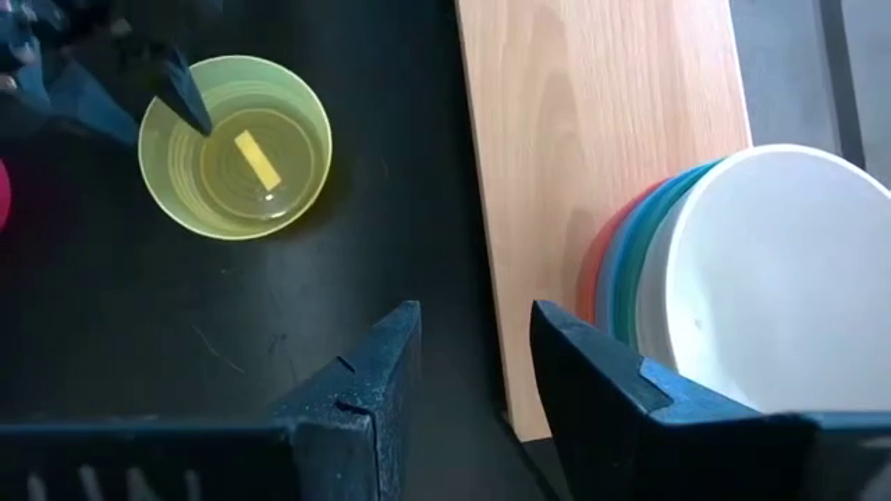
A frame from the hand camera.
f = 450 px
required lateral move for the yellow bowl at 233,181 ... Left.
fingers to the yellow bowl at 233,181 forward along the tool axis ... 22.9 centimeters.
